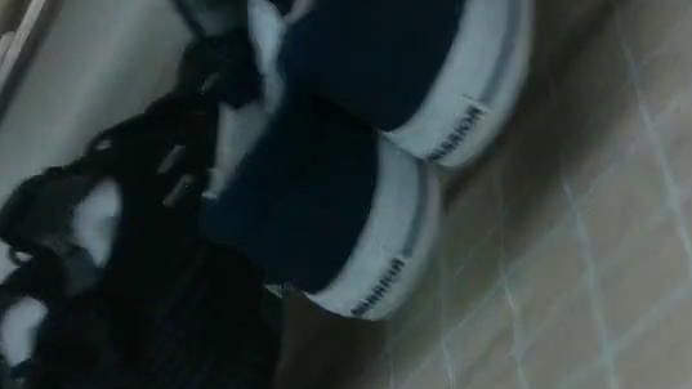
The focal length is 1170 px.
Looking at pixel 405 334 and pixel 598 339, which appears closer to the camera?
pixel 598 339

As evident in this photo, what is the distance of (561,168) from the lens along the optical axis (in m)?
0.493

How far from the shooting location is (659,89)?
1.479ft

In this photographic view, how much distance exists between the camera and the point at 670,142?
0.430 metres

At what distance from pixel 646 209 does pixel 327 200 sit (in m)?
0.119

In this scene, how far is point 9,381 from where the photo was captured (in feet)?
2.087

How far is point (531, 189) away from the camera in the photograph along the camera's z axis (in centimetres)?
50.7

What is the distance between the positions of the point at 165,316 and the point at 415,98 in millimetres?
177

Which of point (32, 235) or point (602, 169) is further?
point (32, 235)

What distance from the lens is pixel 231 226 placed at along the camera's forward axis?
0.447 m

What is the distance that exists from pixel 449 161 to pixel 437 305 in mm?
121

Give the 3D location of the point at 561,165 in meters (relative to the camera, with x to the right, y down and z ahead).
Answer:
(0.091, -0.012, 0.494)

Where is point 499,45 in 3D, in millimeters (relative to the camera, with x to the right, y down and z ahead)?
(54, -52, 413)

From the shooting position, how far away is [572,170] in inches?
19.02

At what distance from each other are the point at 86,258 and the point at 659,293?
11.93 inches

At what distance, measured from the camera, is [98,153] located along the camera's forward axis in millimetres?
600

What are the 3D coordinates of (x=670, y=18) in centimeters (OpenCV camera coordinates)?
(12.9, -7.0, 46.3)

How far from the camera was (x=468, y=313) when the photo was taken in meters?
0.513

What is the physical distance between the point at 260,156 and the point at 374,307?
0.073m

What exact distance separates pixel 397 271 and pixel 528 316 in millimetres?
62
